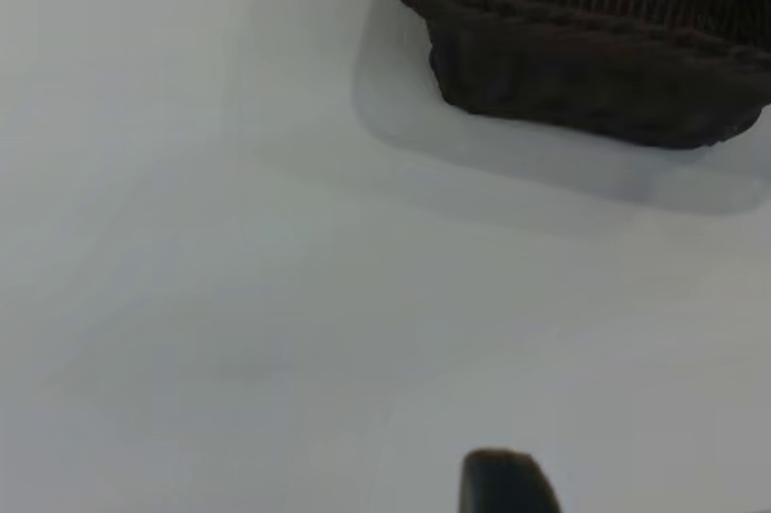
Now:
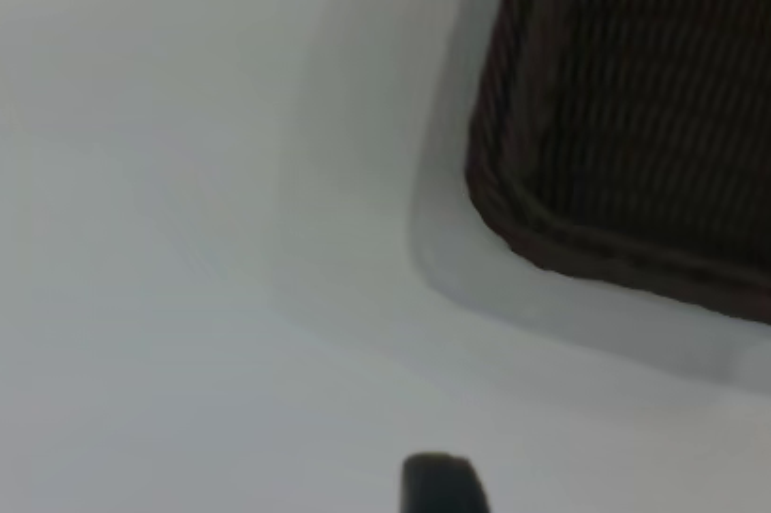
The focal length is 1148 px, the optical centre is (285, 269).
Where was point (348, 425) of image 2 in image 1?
[300, 246]
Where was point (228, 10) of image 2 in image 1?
out of view
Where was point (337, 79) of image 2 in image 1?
out of view
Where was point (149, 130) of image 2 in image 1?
[121, 18]
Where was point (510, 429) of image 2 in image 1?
[449, 245]
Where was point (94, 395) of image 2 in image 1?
[68, 226]
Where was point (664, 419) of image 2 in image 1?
[591, 234]
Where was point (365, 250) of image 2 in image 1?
[314, 106]
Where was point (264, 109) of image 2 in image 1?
[223, 0]
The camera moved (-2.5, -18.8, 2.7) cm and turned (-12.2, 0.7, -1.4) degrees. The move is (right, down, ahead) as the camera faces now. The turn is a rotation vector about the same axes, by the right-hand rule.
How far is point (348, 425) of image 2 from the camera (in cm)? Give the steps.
Match in image 1: (300, 246)
Lens distortion: small
Without the rotation = (300, 246) rotated by (12.2, -0.7, 1.4) degrees = (290, -3)
Disparity in y = -3 - 425 = -428 px
Pixels from centre = -3 - 269 = -272 px
Depth = (focal length · move down - pixels from centre · move ahead) / disparity = (1148 · (-18.8) - (-272) · 2.7) / (-428) = (-21582.4 - (-734.4)) / (-428) = -20848 / (-428) = 48.7 cm
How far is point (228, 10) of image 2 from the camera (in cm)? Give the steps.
Match in image 1: out of view, so can't triangulate
Depth by eye ≈ 53.1 cm
